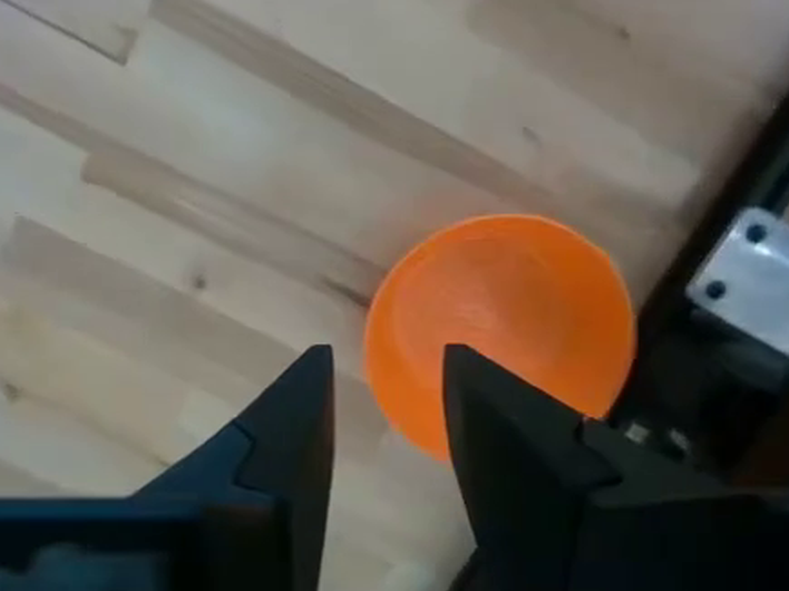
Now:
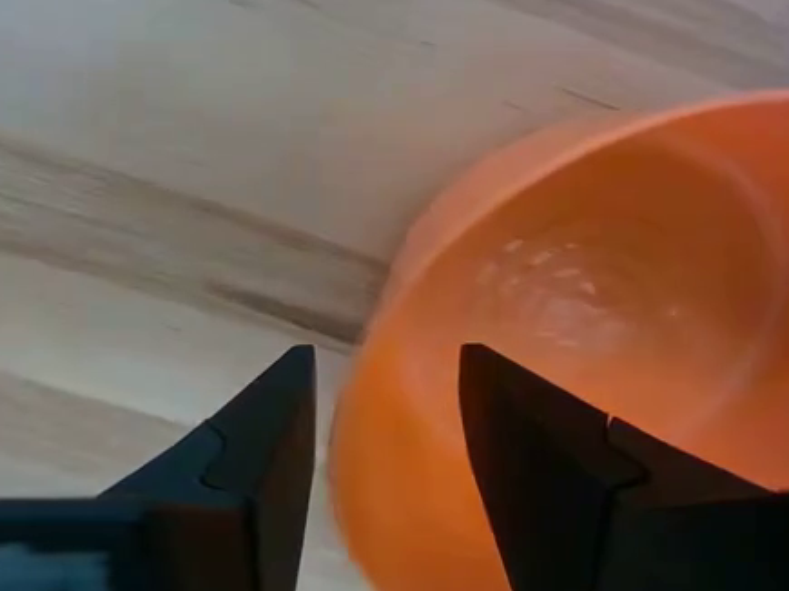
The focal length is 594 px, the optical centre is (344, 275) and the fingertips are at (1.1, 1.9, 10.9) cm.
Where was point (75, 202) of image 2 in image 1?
[269, 232]
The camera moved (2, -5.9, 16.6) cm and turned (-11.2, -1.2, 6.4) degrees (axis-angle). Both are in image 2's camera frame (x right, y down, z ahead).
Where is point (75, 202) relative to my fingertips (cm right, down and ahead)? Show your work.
Same point in image 1: (269, 232)
Lens distortion: small
Corrected for the turn = (269, 232) rotated by (11.2, 1.2, -6.4) degrees = (268, 121)
Parallax in x = 268 − 75 = 193 px
Pixels from centre = 268 − 344 = -76 px
Depth = (focal length × move right − pixels from centre × move ahead) ÷ parallax = (594 × 2 − (-76) × 16.6) ÷ 193 = (1188 − (-1261.6)) ÷ 193 = 2449.6 ÷ 193 = 12.7 cm
Right of the camera = (x − centre x) × depth ÷ focal length = (75 − 344) × 12.7 ÷ 594 = -5.8 cm
Down from the camera = (y − centre y) × depth ÷ focal length = (202 − 275) × 12.7 ÷ 594 = -1.6 cm
Offset = (right, down, depth) − fingertips = (-5.8, -1.6, 12.7) − (1.1, 1.9, 10.9) = (-6.9, -3.5, 1.8) cm
Is that point where the fingertips would close? no
